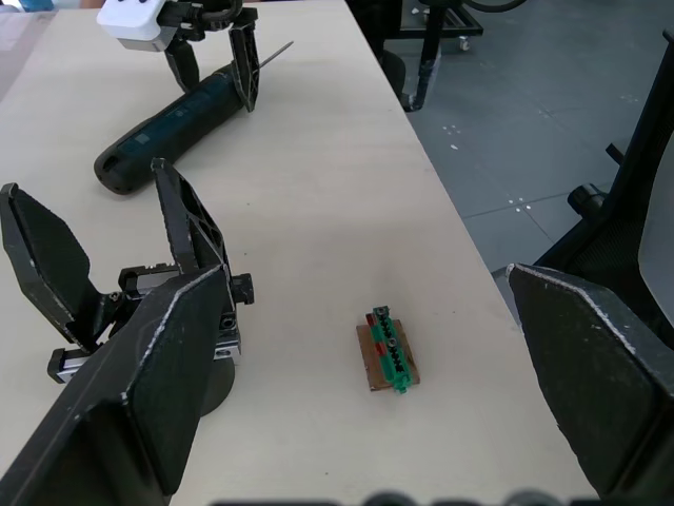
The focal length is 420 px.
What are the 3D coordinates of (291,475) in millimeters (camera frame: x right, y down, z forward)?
(-18, 105, 192)

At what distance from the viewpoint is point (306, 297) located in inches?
10.18

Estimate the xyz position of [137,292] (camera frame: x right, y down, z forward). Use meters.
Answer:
(-0.084, 0.019, 0.182)

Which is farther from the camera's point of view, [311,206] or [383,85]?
[383,85]

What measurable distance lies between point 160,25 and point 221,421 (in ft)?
0.851

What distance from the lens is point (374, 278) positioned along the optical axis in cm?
26.8

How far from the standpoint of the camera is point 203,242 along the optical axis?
0.144 metres

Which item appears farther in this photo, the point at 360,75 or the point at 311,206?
the point at 360,75

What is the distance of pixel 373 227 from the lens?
0.976 ft

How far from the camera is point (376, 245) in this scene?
28.7 centimetres

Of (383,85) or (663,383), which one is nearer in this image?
(663,383)

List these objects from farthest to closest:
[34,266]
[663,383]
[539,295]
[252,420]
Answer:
[252,420]
[34,266]
[539,295]
[663,383]

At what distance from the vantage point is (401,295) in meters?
0.259

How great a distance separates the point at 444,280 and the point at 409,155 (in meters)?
0.132

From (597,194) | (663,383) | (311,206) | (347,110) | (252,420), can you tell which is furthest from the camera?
(597,194)

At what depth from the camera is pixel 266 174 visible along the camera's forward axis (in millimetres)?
335

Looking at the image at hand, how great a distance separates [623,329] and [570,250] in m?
0.612

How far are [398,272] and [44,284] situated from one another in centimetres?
19.4

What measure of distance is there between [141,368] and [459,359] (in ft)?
0.662

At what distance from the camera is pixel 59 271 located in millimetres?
139

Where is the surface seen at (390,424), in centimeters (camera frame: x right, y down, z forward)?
(3.0, 8.8, 20.8)

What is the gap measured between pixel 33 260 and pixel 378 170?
0.259 meters

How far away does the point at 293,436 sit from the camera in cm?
20.4
